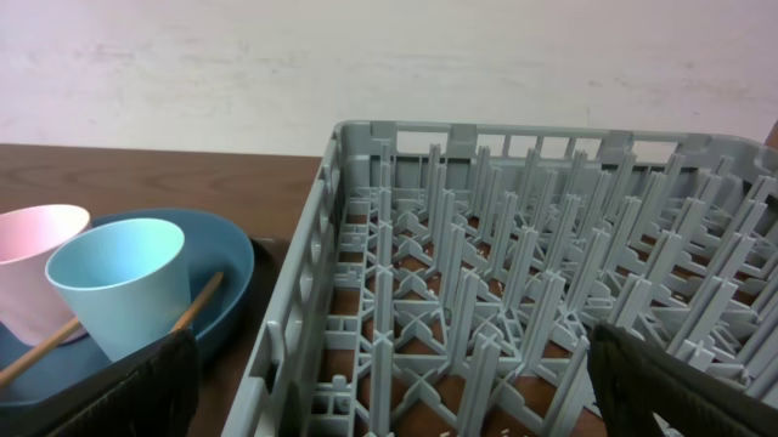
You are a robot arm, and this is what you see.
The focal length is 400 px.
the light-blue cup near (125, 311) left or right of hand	left
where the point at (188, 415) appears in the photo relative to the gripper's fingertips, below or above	below
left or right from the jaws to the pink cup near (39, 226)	left
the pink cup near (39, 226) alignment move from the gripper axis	26 cm left and 6 cm down
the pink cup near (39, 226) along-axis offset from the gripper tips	19 cm
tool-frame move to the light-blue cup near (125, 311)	16 cm left, 8 cm down and 12 cm forward
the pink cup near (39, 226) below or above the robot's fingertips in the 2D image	above
